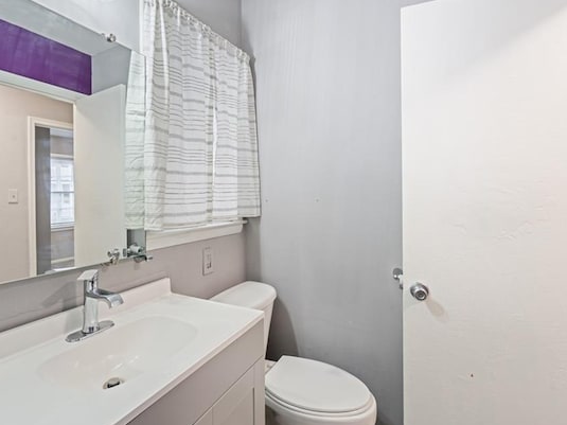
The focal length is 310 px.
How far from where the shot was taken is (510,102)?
1.10 m

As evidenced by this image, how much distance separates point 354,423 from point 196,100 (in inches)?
56.0

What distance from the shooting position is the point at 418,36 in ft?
3.93

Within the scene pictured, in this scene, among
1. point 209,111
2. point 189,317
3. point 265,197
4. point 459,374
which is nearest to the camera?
point 189,317

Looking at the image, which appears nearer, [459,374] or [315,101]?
[459,374]

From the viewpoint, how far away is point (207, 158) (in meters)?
1.43

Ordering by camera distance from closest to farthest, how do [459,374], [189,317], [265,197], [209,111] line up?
[189,317] < [459,374] < [209,111] < [265,197]

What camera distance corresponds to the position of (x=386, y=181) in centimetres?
148

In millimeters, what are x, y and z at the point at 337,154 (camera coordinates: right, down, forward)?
(263, -290, 1568)

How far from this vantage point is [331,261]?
161cm

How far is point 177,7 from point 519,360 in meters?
1.85

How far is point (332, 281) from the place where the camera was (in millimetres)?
1618

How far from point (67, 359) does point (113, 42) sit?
100 cm

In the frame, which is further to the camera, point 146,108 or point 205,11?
point 205,11

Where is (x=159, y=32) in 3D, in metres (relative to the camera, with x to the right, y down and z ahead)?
(-0.48, -0.70, 1.17)

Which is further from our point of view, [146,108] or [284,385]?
[284,385]

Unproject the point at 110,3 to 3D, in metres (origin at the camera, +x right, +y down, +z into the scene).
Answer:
(-0.60, -0.73, 1.04)

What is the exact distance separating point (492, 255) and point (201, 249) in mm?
1164

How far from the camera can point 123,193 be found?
108cm

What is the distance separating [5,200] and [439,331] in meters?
1.46

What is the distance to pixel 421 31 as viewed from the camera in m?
1.19

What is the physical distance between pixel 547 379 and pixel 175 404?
3.97 ft

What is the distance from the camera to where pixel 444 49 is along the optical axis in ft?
3.82
